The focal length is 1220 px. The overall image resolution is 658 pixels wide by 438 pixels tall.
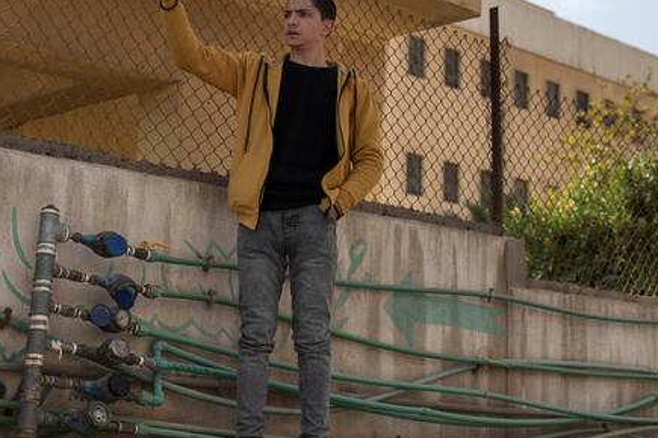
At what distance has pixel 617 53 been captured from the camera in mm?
32506

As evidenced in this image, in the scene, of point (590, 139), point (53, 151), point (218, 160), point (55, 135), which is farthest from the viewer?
point (590, 139)

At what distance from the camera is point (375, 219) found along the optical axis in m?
5.97

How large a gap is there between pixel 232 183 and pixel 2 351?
110 centimetres

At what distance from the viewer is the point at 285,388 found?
531 centimetres

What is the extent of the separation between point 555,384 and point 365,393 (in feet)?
4.54

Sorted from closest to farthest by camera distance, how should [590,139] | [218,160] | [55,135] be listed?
[218,160] < [55,135] < [590,139]

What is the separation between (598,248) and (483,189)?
5.83 ft

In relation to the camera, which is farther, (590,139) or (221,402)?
(590,139)

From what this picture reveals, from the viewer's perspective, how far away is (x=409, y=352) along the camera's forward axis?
5.98 m

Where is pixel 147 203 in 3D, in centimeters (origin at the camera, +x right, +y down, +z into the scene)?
(-75, -7, 512)

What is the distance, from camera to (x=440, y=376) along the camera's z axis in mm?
6130

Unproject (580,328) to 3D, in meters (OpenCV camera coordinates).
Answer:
(1.42, 0.62, 6.88)

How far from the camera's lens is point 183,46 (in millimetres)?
4814

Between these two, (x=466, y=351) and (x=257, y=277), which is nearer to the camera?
(x=257, y=277)

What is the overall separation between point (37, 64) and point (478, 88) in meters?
3.09

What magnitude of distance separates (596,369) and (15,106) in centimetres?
504

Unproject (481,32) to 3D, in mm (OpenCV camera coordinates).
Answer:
(3260, -3988, 25815)

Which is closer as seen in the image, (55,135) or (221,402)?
(221,402)

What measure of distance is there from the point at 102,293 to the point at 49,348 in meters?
0.48

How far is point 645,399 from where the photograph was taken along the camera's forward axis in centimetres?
710

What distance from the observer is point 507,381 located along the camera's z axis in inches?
254

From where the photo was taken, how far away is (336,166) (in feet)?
16.3
